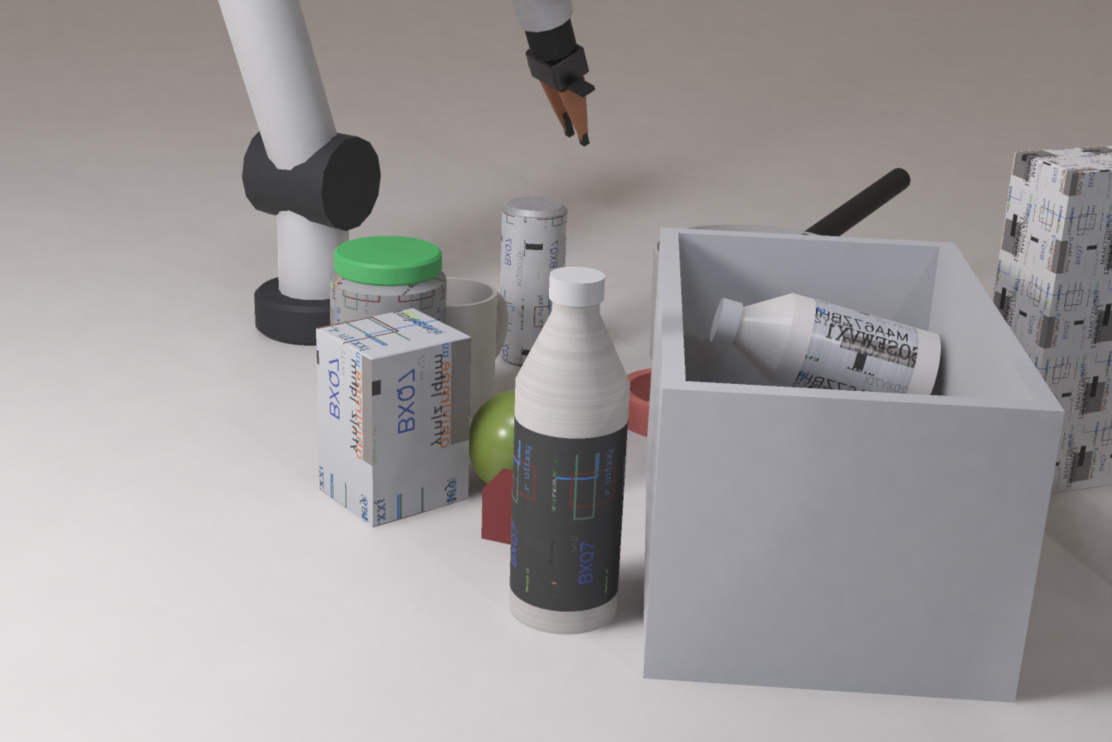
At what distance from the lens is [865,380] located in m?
0.970

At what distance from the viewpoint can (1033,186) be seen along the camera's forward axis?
1004 mm

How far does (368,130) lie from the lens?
2070 mm

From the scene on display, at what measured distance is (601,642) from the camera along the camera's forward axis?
2.808 ft

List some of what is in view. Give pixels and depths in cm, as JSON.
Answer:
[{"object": "can", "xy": [529, 268], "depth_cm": 121.9}, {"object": "bottle", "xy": [569, 465], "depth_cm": 82.4}]

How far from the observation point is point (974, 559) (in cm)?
78.5

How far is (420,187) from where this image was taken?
5.888ft

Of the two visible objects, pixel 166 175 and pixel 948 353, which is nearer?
pixel 948 353

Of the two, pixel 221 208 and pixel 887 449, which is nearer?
pixel 887 449

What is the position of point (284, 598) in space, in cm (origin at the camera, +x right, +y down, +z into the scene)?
(-15.9, 13.3, 88.9)

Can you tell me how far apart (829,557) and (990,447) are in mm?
100

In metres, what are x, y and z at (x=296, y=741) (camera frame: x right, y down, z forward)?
(-0.130, 0.186, 0.758)

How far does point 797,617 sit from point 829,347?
0.223 m

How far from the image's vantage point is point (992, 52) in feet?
9.569

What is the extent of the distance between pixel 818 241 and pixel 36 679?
1.853ft

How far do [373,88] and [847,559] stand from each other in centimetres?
171.1

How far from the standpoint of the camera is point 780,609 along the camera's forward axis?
0.803 m
